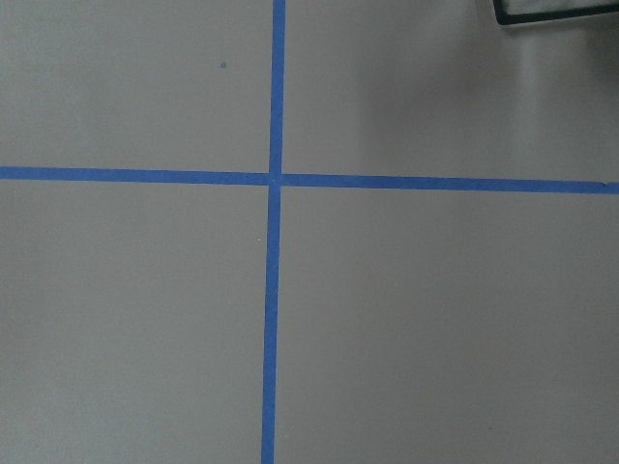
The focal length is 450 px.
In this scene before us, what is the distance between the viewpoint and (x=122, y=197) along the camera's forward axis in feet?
1.18

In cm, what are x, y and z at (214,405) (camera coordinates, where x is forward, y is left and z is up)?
(35.8, 7.6, -13.7)

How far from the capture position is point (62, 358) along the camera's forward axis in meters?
0.36

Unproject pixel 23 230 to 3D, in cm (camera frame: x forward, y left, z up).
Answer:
(35.8, 22.9, 0.3)

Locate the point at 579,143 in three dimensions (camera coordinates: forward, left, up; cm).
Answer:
(36.6, -22.1, 7.4)

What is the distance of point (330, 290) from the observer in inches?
14.22

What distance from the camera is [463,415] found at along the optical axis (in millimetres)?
361

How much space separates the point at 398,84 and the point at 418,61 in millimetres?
25

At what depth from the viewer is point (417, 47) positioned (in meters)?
0.37

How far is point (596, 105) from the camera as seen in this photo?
1.204 ft

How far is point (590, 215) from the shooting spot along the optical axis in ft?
1.20

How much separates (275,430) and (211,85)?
28.2 cm

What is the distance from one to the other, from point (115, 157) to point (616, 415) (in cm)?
45.6

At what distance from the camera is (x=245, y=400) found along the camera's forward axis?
1.176 feet

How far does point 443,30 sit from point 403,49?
0.04 metres

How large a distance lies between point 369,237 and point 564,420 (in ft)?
0.71

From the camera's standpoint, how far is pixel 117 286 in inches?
14.12

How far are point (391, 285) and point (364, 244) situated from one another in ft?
0.13
